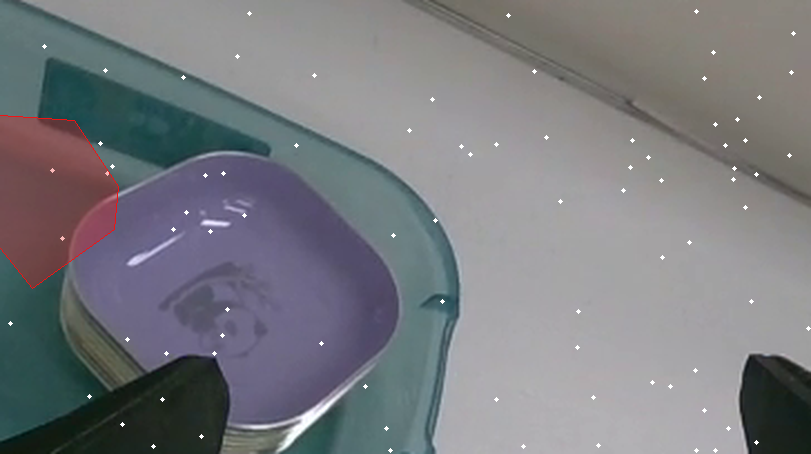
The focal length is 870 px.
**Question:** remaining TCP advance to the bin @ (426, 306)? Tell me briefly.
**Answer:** 0.208 m.

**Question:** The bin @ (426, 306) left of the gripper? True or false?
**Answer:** true

